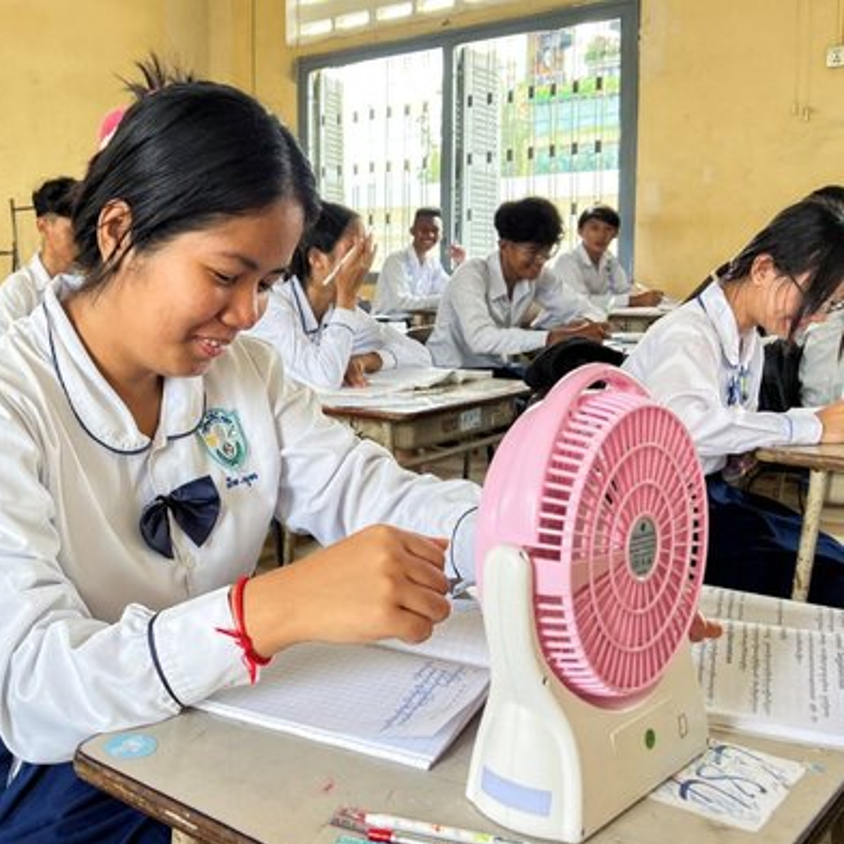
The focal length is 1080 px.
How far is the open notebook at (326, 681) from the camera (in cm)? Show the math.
Opposite edges: (202, 709), (483, 625)
Real size: about 23.6 cm
Apparent size = sqrt((483 - 202)^2 + (709 - 625)^2) = 293 px
Depth = focal length * real size / apparent size = 1080 * 23.6 / 293 = 87.0 cm
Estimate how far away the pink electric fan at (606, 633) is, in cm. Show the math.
Opposite edges: (600, 365), (579, 843)
Real size: about 30.1 cm
Apparent size = sqrt((600 - 579)^2 + (843 - 365)^2) = 478 px
Depth = focal length * real size / apparent size = 1080 * 30.1 / 478 = 68.0 cm
